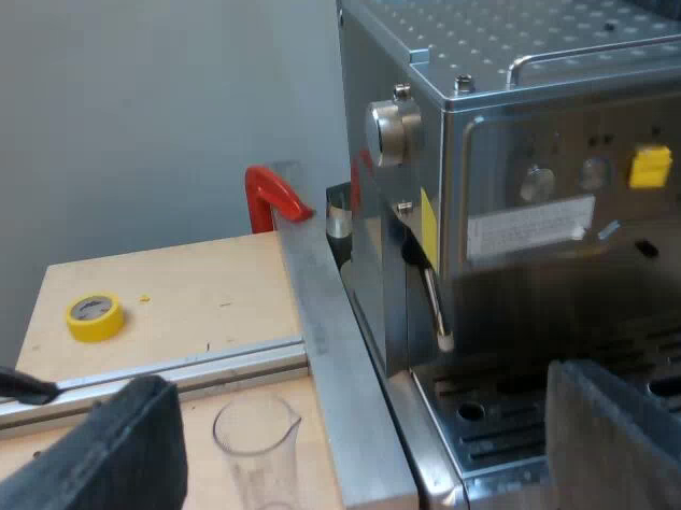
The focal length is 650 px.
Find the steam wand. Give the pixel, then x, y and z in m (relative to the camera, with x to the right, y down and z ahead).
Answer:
(434,301), at (0.072, 0.036, 0.497)

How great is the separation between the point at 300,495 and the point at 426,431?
113mm

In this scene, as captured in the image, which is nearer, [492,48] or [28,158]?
[492,48]

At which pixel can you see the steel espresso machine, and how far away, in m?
[514,211], 0.335 m

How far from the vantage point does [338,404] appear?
20.18 inches

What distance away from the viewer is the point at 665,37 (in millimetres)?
332

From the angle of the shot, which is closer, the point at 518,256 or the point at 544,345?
the point at 518,256

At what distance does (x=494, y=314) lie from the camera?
0.525 metres

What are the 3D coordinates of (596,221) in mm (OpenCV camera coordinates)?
(137, -18, 349)

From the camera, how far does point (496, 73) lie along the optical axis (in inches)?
12.60

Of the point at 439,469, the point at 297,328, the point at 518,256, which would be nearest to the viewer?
the point at 518,256

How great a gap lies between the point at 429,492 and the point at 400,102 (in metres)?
0.258

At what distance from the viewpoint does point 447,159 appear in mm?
314

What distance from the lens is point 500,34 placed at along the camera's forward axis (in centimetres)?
37.1

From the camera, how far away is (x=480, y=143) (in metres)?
0.310

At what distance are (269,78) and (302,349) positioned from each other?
1.472 ft

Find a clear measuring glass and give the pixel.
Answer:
(257, 442)

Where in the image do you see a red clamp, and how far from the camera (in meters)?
[272,200], 0.778 meters

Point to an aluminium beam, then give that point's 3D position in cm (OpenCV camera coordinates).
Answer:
(321, 319), at (-1.8, 5.9, 60.2)

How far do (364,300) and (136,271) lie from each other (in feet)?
1.070

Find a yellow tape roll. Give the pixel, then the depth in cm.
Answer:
(94, 315), 68.1 cm

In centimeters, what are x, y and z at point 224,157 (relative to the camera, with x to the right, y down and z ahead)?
(-16.6, -13.9, 94.0)

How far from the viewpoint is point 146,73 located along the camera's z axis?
0.859 m
